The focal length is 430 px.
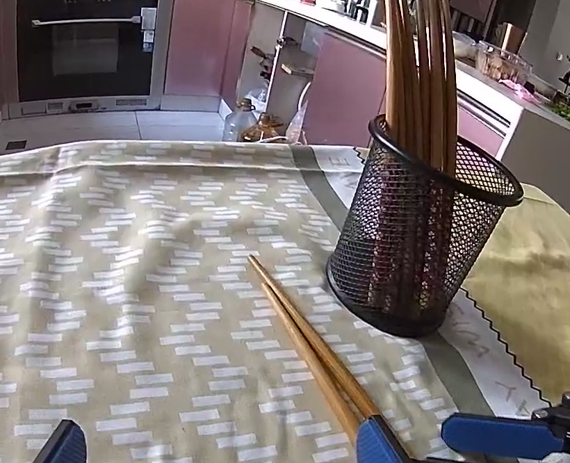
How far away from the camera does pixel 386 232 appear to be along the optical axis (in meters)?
0.21

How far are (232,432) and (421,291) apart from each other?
0.12 metres

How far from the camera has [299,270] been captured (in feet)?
0.83

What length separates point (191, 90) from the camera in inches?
93.49

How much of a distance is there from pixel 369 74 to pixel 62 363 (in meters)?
1.15

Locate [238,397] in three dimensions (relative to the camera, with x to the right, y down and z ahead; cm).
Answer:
(-1.9, 7.1, 17.3)

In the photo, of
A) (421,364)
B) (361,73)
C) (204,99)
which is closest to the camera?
(421,364)

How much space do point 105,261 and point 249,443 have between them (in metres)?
0.13

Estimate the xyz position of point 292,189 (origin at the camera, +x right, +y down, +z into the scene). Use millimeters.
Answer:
(6, -33, 334)

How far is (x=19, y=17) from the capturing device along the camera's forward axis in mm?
1703

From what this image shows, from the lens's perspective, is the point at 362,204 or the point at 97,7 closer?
the point at 362,204

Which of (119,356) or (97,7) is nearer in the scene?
(119,356)

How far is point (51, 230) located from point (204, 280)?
99mm

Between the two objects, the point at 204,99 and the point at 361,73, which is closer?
the point at 361,73

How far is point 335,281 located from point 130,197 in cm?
14.6

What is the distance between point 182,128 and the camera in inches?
86.74

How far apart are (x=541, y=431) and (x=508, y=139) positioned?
0.70 metres

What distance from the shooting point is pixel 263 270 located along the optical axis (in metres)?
0.25

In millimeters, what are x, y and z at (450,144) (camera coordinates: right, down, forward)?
(99, -54, 240)

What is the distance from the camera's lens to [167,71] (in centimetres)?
225.2

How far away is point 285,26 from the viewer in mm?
1669

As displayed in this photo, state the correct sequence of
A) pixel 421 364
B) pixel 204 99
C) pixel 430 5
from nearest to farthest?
pixel 421 364 → pixel 430 5 → pixel 204 99

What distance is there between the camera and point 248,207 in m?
0.29
